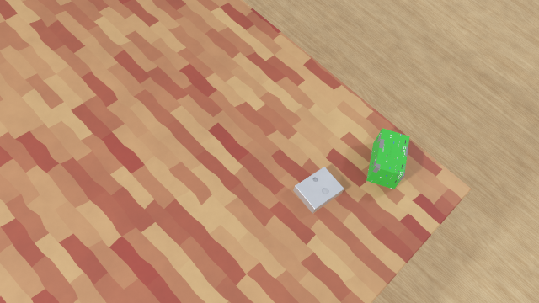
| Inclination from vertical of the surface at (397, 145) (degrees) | 90 |
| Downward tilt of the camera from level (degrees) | 57 |
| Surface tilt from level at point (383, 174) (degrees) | 89 |
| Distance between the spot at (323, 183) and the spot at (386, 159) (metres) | 0.11 |
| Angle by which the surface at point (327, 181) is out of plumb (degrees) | 90 |
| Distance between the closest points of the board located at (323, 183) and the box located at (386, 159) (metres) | 0.05 |
